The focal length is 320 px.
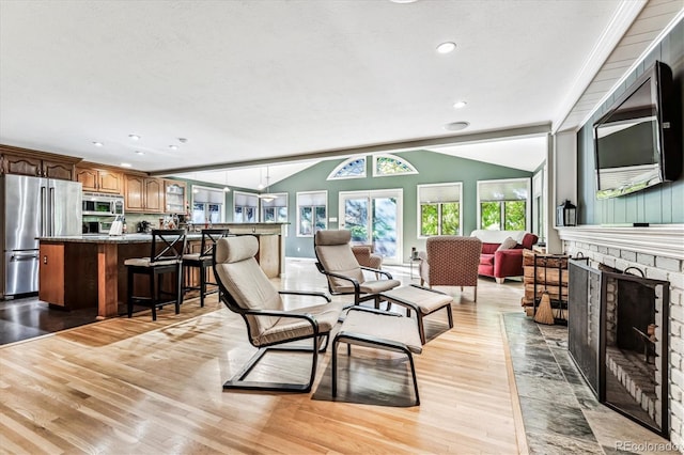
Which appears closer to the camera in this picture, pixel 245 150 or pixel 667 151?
pixel 667 151

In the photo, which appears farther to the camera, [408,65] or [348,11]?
[408,65]

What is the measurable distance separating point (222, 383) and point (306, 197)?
8.80 m

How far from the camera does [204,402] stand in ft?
6.47

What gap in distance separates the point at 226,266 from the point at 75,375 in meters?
1.34

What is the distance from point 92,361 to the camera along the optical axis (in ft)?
8.37

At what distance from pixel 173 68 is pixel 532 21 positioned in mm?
2719

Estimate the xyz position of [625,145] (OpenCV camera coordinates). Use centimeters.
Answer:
(200, -58, 228)

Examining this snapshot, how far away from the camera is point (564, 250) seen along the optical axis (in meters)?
4.05

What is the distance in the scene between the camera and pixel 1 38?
2.23m

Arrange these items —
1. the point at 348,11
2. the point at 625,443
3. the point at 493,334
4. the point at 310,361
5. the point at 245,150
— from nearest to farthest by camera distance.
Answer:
the point at 625,443, the point at 348,11, the point at 310,361, the point at 493,334, the point at 245,150

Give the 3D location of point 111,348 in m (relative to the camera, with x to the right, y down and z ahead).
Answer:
(-2.01, 1.06, 2.82)

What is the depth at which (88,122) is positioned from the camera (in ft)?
13.2

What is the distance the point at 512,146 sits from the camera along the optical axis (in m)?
6.46

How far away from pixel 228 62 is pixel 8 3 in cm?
126

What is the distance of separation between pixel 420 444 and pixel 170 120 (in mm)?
4250

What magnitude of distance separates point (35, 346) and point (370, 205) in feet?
26.2

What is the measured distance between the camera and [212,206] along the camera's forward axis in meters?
9.93

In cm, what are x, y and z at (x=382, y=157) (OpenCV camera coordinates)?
(120, -209, 963)

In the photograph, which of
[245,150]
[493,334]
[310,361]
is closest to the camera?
[310,361]

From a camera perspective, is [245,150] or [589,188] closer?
[589,188]

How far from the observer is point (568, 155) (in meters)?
3.88

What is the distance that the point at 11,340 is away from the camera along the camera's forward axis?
3.01m
